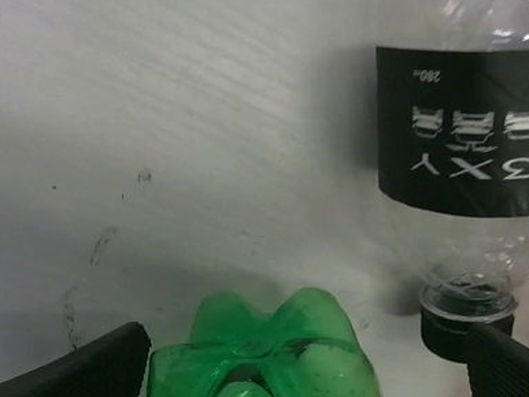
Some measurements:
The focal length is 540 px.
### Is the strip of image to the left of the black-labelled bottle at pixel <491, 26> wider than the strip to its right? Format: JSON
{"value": "yes"}

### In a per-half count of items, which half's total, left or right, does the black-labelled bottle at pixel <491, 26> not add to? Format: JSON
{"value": "left"}

